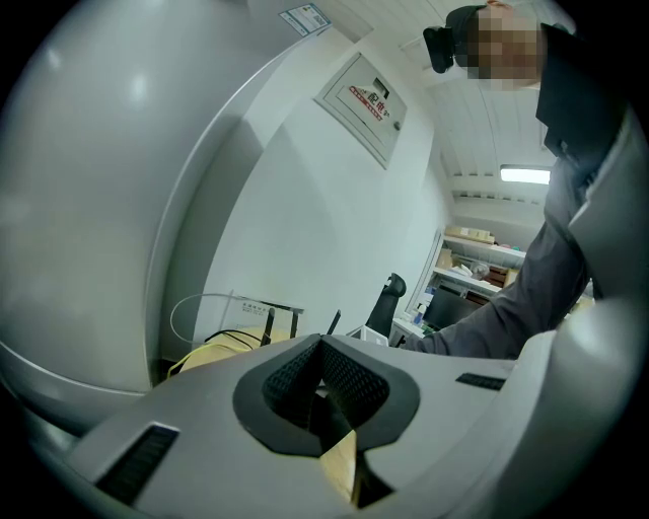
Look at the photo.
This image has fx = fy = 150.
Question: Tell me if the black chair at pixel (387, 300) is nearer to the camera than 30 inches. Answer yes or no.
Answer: No

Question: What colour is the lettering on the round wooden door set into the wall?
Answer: The wall panel is rectangular and pale grey, not round wood.

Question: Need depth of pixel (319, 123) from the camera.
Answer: 19.0 inches

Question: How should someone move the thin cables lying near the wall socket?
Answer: Lift them gently without tugging, so that nothing gets unplugged or kinked.

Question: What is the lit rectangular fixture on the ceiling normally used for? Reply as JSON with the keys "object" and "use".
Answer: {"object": "ceiling light", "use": "lighting the room"}

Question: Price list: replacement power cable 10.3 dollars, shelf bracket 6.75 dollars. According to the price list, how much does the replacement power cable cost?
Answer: The replacement power cable costs 10.3 dollars.

